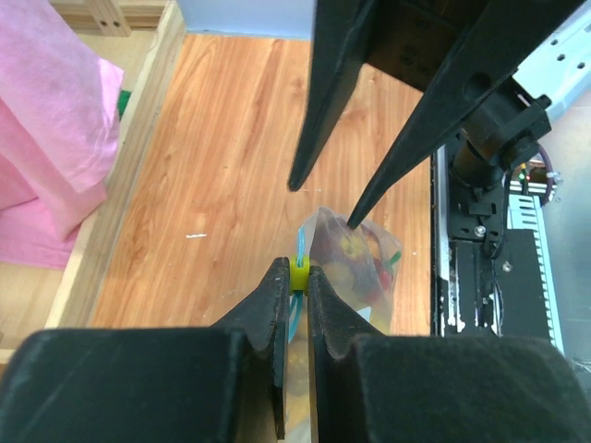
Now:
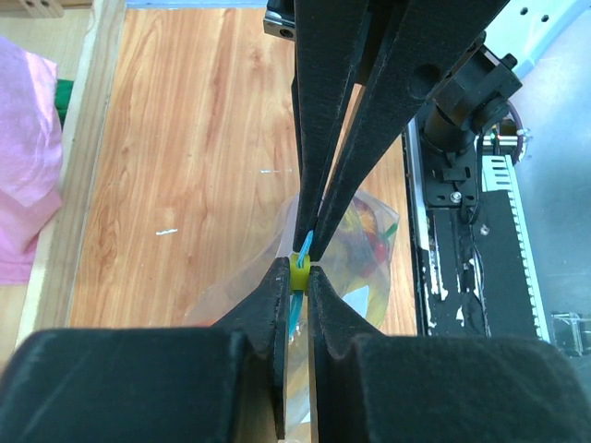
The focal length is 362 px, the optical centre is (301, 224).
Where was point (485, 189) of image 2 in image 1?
[510, 227]
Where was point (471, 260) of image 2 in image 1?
[491, 295]
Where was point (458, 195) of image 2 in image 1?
[482, 229]
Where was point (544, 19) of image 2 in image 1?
[580, 66]
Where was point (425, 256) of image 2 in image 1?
[444, 286]
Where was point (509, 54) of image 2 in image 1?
[544, 95]
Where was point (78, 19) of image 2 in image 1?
[141, 40]
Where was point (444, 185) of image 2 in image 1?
[469, 218]
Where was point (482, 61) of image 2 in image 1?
[516, 100]
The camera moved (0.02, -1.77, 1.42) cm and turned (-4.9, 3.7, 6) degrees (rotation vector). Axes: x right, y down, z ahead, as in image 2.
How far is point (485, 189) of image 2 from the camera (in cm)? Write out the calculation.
Same point in image 1: (510, 227)
Lens distortion: small
Corrected for the turn = (510, 227) rotated by (4.9, -3.7, -6) degrees = (479, 176)
Parallax in y = 176 - 189 = -13 px
Pixels from centre = 176 - 224 = -48 px
Depth = (focal length * move down - pixels from centre * move ahead) / parallax = (362 * (-1.77) - (-48) * 1.42) / (-13) = (-640.74 - (-68.16)) / (-13) = -572.58 / (-13) = 44.0 cm
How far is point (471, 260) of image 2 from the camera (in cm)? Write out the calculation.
Same point in image 1: (491, 295)
Lens distortion: small
Corrected for the turn = (491, 295) rotated by (4.9, -3.7, -6) degrees = (465, 244)
Parallax in y = 244 - 260 = -16 px
Pixels from centre = 244 - 224 = 20 px
Depth = (focal length * move down - pixels from centre * move ahead) / parallax = (362 * (-1.77) - 20 * 1.42) / (-16) = (-640.74 - 28.4) / (-16) = -669.14 / (-16) = 41.8 cm
